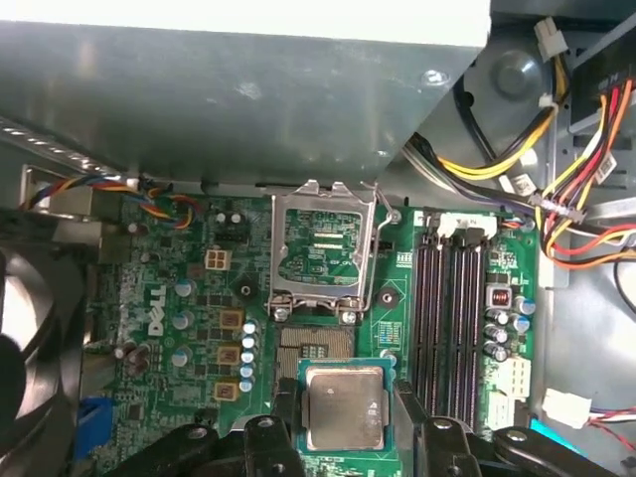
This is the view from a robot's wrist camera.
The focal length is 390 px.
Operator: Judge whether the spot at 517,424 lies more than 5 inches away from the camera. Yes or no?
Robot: Yes.
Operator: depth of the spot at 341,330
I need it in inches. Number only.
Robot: 8.1
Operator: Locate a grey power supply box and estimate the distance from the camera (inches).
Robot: 247,99, 4.0 inches
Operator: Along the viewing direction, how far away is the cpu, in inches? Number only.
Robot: 6.1
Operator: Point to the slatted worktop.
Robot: Slatted worktop not found.
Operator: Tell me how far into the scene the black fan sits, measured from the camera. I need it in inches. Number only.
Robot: 5.6
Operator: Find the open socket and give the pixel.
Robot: 315,344
